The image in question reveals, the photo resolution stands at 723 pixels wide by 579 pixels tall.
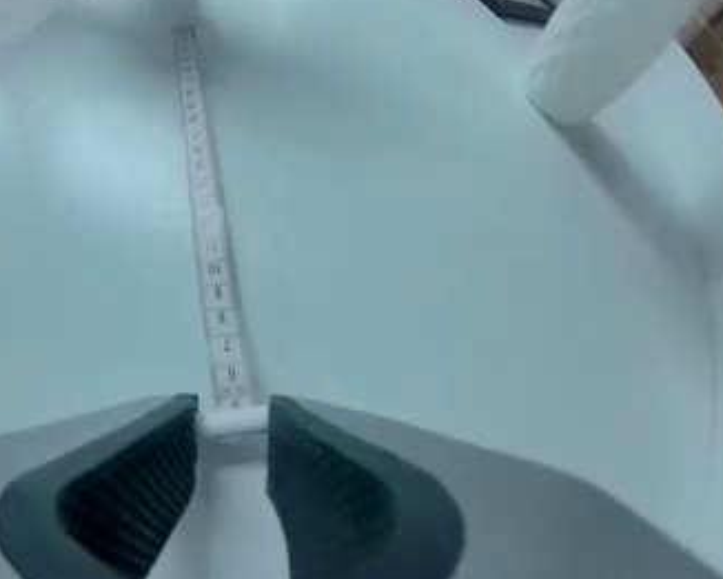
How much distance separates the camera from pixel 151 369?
0.323 ft

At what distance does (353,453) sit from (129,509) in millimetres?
57

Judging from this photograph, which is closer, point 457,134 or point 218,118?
point 218,118

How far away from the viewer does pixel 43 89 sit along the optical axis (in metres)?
0.104

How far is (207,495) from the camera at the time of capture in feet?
0.311

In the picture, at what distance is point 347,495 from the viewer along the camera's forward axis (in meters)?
0.075

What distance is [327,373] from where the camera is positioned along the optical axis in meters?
0.122

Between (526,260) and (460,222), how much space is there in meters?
0.041

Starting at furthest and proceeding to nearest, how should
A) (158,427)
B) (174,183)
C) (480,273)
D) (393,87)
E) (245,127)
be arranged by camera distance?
(393,87)
(480,273)
(245,127)
(174,183)
(158,427)

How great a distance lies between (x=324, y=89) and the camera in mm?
167

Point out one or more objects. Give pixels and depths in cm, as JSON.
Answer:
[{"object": "tape", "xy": [205, 220], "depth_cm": 12.0}]

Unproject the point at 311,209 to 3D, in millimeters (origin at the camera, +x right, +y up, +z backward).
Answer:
(-20, 34, -140)

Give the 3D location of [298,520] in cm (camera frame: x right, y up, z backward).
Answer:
(-1.4, -7.0, -9.4)

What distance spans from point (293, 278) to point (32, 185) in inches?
4.98

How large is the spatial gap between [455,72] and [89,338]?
0.266m

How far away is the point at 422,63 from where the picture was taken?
206mm

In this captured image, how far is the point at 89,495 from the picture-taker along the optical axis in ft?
0.160

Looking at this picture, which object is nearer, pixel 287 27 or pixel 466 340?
pixel 466 340
